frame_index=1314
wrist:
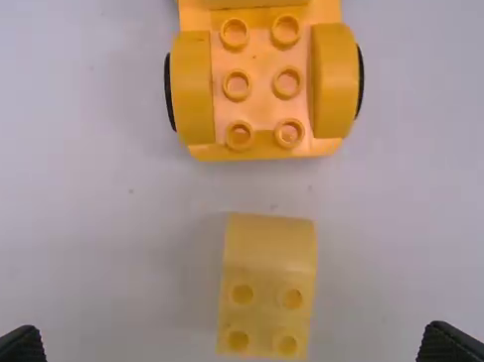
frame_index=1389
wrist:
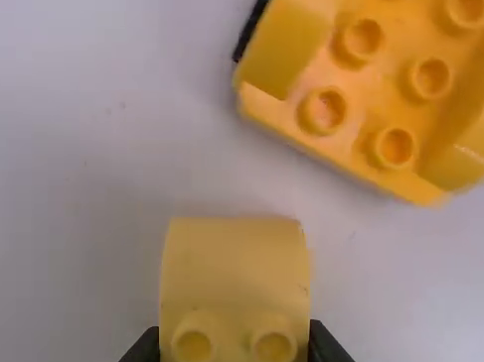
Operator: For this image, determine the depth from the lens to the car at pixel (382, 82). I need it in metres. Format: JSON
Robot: {"estimate_m": 0.083}
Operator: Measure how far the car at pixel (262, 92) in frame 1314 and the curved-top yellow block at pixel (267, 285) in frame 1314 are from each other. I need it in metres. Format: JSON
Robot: {"estimate_m": 0.064}
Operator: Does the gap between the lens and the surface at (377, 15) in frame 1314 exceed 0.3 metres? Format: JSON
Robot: {"estimate": false}
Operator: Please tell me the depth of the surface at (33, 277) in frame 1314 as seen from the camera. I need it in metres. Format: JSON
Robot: {"estimate_m": 0.150}
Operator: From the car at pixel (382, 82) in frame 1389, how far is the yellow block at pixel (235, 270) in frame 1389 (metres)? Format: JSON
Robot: {"estimate_m": 0.050}
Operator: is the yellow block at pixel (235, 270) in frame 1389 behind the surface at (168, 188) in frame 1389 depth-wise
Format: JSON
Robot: {"estimate": false}
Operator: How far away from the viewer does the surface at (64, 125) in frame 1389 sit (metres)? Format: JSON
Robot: {"estimate_m": 0.095}
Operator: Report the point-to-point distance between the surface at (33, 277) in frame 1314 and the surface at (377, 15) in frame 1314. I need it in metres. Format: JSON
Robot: {"estimate_m": 0.166}
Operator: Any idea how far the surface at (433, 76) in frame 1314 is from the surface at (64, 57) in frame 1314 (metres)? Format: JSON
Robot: {"estimate_m": 0.138}
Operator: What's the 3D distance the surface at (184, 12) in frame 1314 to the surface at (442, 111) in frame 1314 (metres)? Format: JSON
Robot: {"estimate_m": 0.100}
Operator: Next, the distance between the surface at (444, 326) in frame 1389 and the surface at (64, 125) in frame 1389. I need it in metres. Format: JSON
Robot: {"estimate_m": 0.116}
